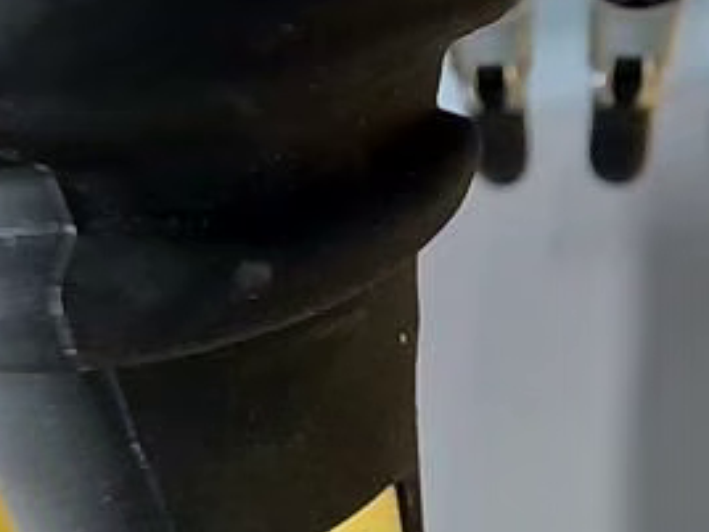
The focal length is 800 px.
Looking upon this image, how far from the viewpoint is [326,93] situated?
0.188 feet

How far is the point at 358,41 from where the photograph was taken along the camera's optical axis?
0.056m

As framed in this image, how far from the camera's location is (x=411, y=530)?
89 millimetres

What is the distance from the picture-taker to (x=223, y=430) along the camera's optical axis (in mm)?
73

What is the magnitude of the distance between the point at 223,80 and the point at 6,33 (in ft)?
0.039

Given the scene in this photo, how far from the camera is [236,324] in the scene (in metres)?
0.061

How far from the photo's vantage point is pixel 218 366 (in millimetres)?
69

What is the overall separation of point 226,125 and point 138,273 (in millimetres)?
13

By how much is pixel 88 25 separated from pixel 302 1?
0.041ft

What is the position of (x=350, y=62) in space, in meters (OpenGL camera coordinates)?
(0.000, 0.014, -0.057)

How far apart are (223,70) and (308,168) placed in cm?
1.0

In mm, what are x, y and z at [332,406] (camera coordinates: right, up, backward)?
(-2, -13, -75)

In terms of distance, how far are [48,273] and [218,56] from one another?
0.83 inches

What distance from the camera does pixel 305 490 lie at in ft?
0.255

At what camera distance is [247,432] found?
7.3 cm

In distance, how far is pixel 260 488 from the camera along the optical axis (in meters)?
0.076

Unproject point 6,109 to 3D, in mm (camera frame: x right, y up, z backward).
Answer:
(-20, 9, -53)
